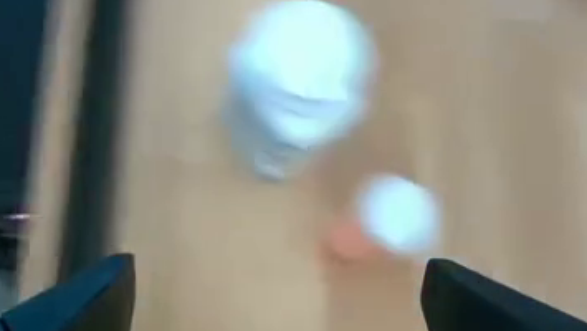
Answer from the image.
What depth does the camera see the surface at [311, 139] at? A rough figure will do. 8 inches
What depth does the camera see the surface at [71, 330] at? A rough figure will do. 3 inches
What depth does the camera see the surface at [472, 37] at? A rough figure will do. 12 inches
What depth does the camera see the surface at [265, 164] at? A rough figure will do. 10 inches
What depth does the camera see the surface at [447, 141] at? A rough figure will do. 11 inches
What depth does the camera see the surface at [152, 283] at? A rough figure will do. 9 inches
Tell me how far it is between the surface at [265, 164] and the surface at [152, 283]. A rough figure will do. 3 inches
